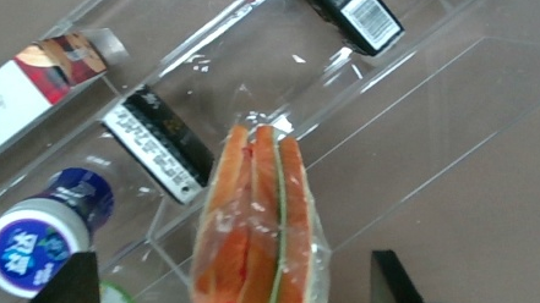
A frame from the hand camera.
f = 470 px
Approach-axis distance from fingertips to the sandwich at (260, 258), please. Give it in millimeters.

Close to 37 millimeters.

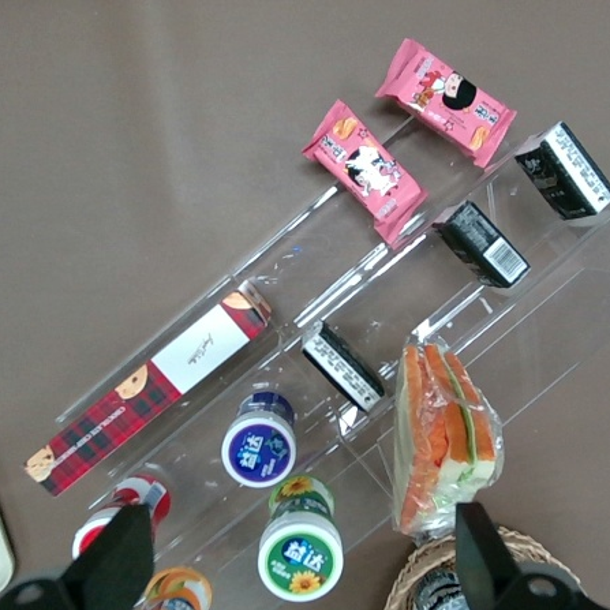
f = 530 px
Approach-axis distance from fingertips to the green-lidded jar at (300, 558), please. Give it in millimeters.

Close to 167 millimeters.

